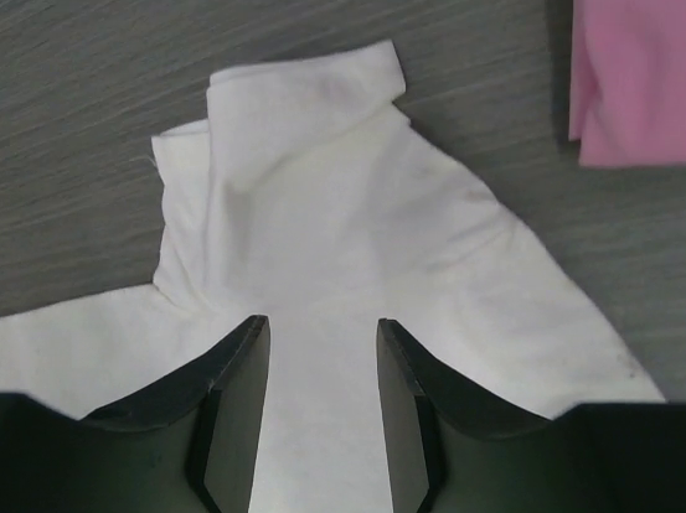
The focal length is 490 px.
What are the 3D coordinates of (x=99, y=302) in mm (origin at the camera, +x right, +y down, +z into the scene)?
(-165, 32, 323)

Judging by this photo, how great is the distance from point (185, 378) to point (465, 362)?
18.4cm

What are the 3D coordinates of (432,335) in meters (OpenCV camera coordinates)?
(0.046, 0.041, 0.251)

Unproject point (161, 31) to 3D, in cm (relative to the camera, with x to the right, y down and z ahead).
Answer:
(-10.5, -13.1, 28.1)

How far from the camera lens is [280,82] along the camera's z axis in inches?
9.14

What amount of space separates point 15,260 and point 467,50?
33.5cm

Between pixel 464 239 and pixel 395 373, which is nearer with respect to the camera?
pixel 395 373

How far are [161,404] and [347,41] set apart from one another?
0.217 meters

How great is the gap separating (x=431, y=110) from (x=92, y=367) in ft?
0.923

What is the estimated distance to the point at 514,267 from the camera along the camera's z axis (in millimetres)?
234

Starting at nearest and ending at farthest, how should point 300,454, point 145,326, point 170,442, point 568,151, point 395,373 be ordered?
1. point 170,442
2. point 395,373
3. point 568,151
4. point 300,454
5. point 145,326

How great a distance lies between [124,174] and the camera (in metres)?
0.303

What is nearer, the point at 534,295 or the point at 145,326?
the point at 534,295

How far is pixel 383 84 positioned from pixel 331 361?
14.8 centimetres

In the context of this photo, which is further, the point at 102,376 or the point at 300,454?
the point at 102,376

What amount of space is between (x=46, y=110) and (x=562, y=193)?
31.9cm

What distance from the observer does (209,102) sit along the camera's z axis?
23.8 centimetres

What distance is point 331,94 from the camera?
0.243 meters

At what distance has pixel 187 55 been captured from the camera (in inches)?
10.91

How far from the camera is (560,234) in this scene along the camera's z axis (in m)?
0.226

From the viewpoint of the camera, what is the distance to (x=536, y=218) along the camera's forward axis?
0.229 metres

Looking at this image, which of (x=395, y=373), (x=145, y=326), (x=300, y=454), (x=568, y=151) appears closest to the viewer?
(x=395, y=373)

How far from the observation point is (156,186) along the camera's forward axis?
11.68 inches
